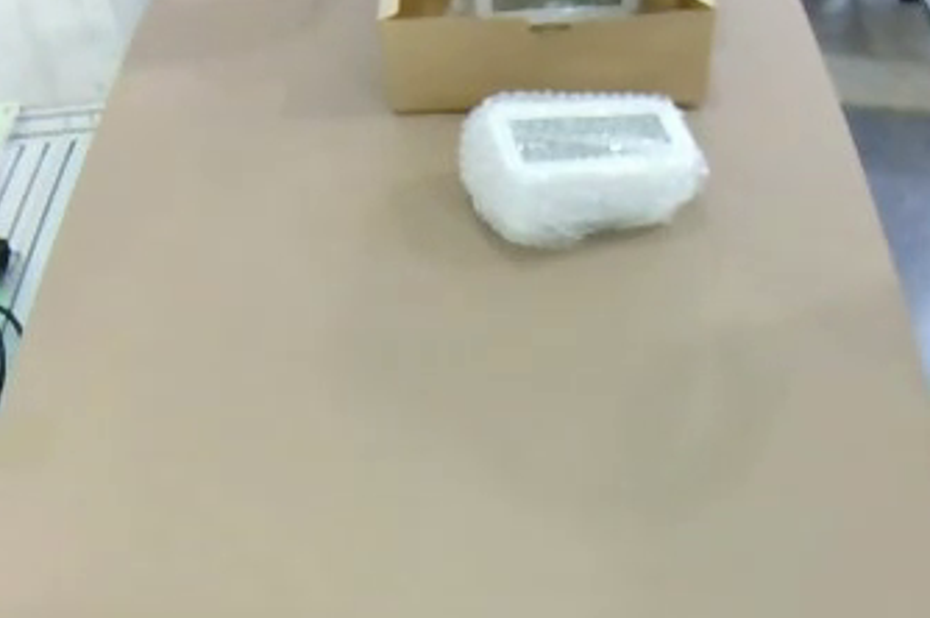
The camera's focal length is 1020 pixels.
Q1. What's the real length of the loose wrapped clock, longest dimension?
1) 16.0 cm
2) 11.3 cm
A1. 1) 16.0 cm

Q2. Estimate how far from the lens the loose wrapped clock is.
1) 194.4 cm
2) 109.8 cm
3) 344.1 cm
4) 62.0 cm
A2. 4) 62.0 cm

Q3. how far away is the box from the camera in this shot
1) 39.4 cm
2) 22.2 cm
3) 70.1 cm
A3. 3) 70.1 cm

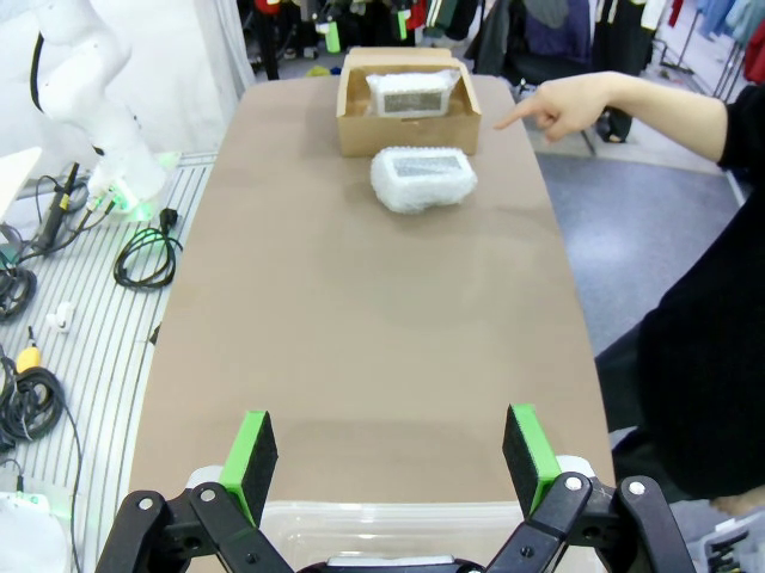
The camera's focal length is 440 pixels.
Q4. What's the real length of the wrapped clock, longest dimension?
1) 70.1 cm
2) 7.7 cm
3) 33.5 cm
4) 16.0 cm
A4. 4) 16.0 cm

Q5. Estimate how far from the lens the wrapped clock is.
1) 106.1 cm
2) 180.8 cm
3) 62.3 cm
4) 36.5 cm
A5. 3) 62.3 cm

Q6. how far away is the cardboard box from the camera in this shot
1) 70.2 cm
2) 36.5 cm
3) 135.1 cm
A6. 1) 70.2 cm

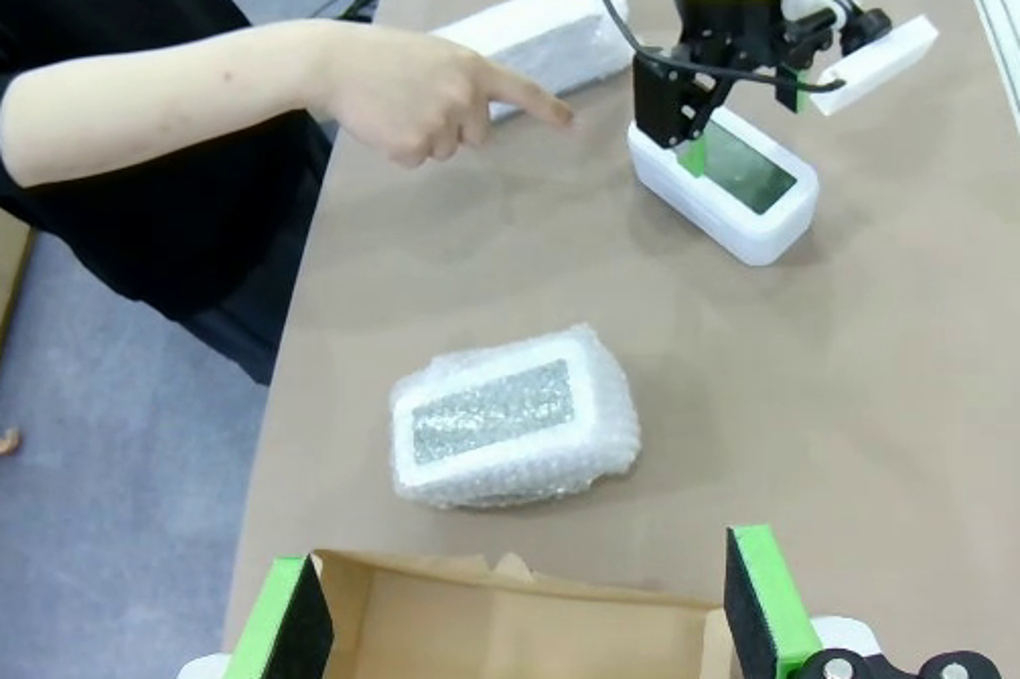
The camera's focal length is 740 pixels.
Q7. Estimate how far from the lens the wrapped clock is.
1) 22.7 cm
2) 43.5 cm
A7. 2) 43.5 cm

